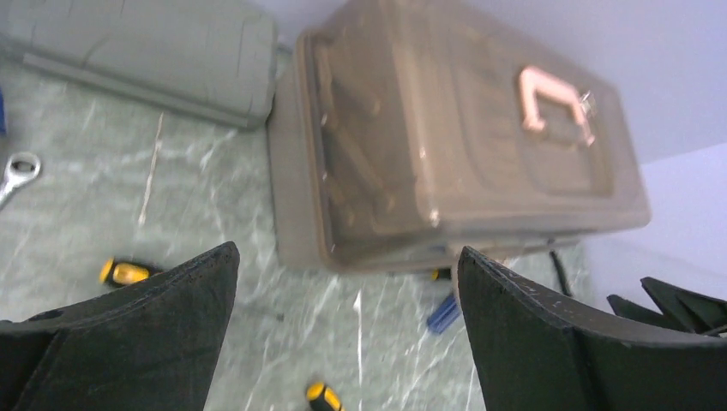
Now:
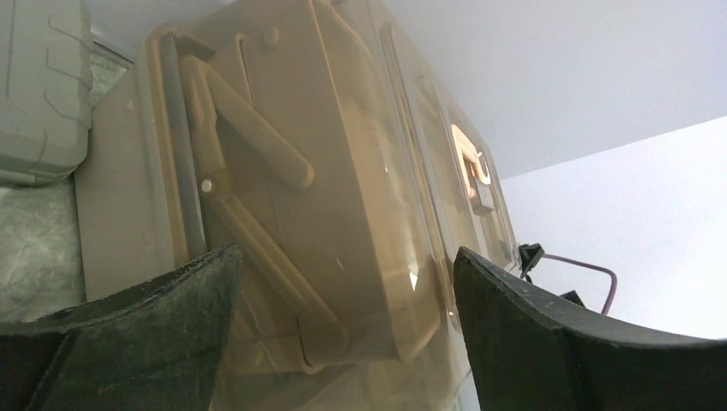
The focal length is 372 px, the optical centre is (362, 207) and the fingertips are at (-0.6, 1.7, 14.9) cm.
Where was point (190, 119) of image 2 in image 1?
[317, 82]
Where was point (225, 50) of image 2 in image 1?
[338, 37]
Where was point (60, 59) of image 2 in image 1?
[261, 57]
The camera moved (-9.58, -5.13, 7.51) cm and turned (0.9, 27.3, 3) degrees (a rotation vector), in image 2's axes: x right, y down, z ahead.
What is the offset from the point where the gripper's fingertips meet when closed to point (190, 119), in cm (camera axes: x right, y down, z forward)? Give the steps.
In image 1: (317, 82)
Lens distortion: small
With the camera's turn undone = (317, 82) rotated by (-0.9, -27.3, -3) degrees = (102, 72)
Disparity in x = 102 − 190 = -88 px
Pixels from centre = 102 − 362 = -260 px
Depth = (focal length × move right − pixels from centre × move ahead) ÷ disparity = (372 × (-9.58) − (-260) × 7.51) ÷ (-88) = (-3563.76 − (-1952.6)) ÷ (-88) = -1611.16 ÷ (-88) = 18.3 cm
Right of the camera = (x − centre x) × depth ÷ focal length = (190 − 362) × 18.3 ÷ 372 = -8.5 cm
Down from the camera = (y − centre y) × depth ÷ focal length = (119 − 207) × 18.3 ÷ 372 = -4.3 cm
From the fingertips = (right, down, depth) − fingertips = (-8.5, -4.3, 18.3) − (-0.6, 1.7, 14.9) = (-7.9, -6.0, 3.4) cm
Between the fingers? no
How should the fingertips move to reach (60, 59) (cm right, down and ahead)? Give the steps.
In image 1: (261, 57)
Lens distortion: small
With the camera's turn undone = (261, 57) rotated by (-0.9, -27.3, -3) degrees = (12, 31)
Disparity in x = 12 − 60 = -48 px
Pixels from centre = 12 − 362 = -350 px
Depth = (focal length × move right − pixels from centre × move ahead) ÷ disparity = (372 × (-9.58) − (-350) × 7.51) ÷ (-48) = (-3563.76 − (-2628.5)) ÷ (-48) = -935.26 ÷ (-48) = 19.5 cm
Right of the camera ≈ -16.1 cm
Down from the camera ≈ -7.9 cm
From the fingertips = (right, down, depth) − fingertips = (-16.1, -7.9, 19.5) − (-0.6, 1.7, 14.9) = (-15.5, -9.6, 4.6) cm
Between the fingers? no
